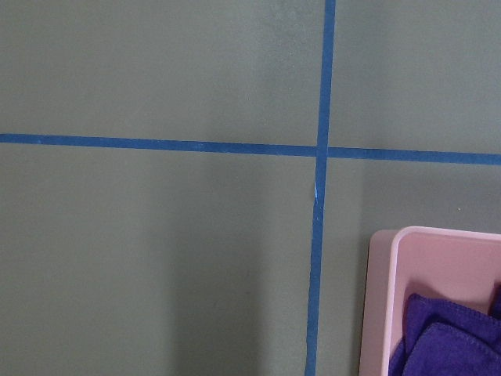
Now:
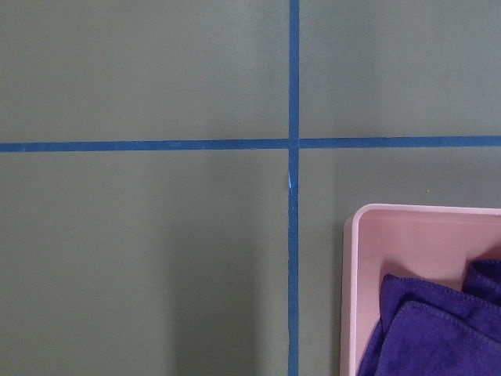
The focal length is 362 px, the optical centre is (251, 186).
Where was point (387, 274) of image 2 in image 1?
[414, 293]
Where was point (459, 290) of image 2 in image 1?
[486, 313]
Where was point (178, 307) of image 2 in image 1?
[193, 314]
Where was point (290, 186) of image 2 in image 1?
[316, 196]
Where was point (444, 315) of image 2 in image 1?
[469, 338]
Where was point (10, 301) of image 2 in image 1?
[18, 299]
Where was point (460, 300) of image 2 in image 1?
[487, 324]
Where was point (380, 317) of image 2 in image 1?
[402, 337]
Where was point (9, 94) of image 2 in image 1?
[26, 83]
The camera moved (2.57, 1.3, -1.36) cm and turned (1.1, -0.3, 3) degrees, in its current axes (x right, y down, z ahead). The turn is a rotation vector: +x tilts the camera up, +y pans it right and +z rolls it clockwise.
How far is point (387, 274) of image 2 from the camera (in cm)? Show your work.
Match in image 1: (414, 293)
Lens distortion: small
Without the rotation = (414, 293) rotated by (-1.1, 0.3, -3) degrees = (423, 292)
Disparity in x = 423 - 387 = 36 px
Pixels from centre = 423 - 251 = 172 px
Depth = (focal length * move right - pixels from centre * move ahead) / disparity = (362 * 2.57 - 172 * (-1.36)) / 36 = (930.34 - (-233.92)) / 36 = 1164.26 / 36 = 32.3 cm
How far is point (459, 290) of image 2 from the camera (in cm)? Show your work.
Match in image 1: (486, 313)
Lens distortion: small
Without the rotation = (486, 313) rotated by (-1.1, 0.3, -3) degrees = (497, 309)
Disparity in x = 497 - 459 = 38 px
Pixels from centre = 497 - 251 = 246 px
Depth = (focal length * move right - pixels from centre * move ahead) / disparity = (362 * 2.57 - 246 * (-1.36)) / 38 = (930.34 - (-334.56)) / 38 = 1264.9 / 38 = 33.3 cm
